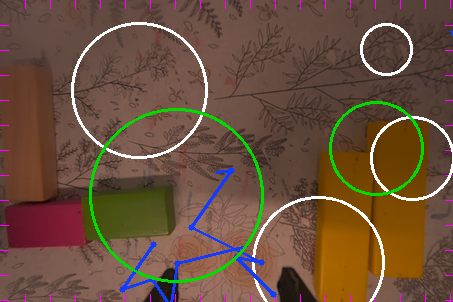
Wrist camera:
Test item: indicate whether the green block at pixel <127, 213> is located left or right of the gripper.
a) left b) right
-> a
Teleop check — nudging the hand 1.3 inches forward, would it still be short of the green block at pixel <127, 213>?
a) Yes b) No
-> a
